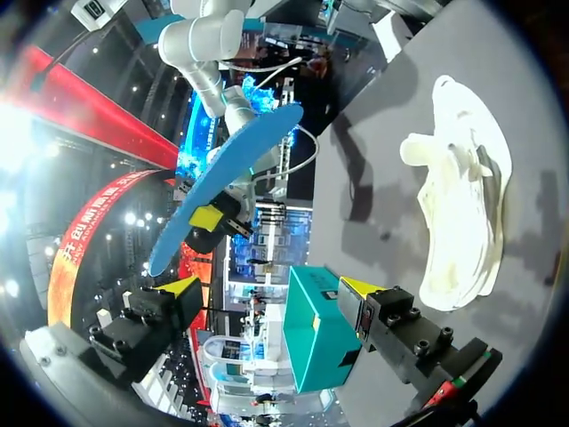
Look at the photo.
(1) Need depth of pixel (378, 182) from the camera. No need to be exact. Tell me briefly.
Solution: Roughly 41 centimetres.
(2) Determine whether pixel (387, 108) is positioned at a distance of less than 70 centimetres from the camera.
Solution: yes
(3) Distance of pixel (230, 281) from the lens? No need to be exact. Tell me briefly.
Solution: Close to 553 centimetres.
